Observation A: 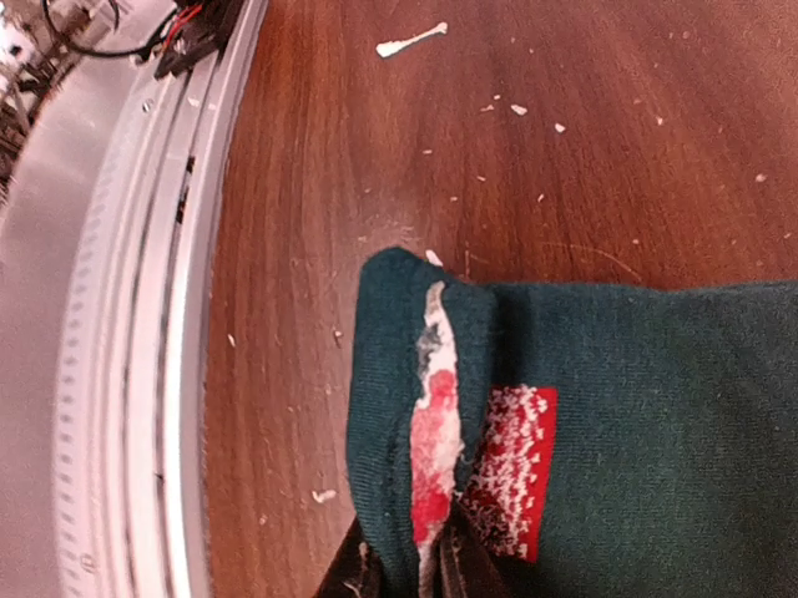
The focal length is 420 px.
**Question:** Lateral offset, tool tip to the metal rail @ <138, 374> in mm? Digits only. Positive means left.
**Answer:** +120

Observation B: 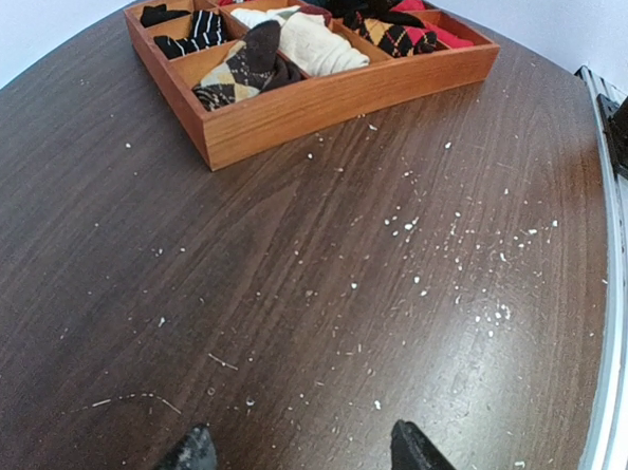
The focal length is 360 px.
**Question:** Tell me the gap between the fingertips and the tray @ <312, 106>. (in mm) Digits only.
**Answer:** 230

